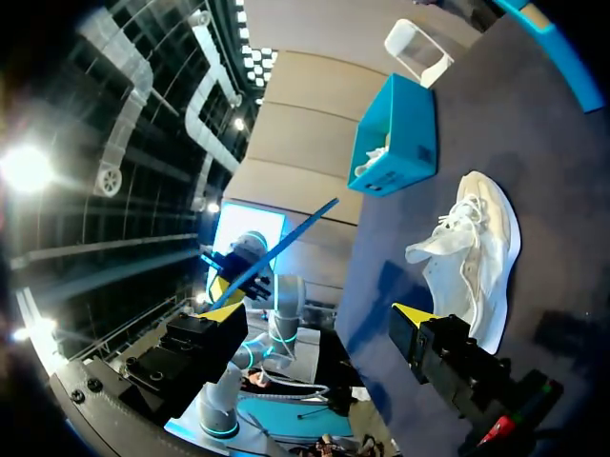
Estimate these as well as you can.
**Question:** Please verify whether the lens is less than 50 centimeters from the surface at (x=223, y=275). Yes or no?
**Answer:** Yes.

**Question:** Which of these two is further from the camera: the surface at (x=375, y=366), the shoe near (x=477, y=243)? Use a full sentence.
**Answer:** Of the surface at (x=375, y=366) and the shoe near (x=477, y=243), the camera is farther from the surface at (x=375, y=366).

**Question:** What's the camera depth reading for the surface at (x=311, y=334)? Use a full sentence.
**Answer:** Relative to the camera, the surface at (x=311, y=334) sits at a depth of 130.7 centimeters.

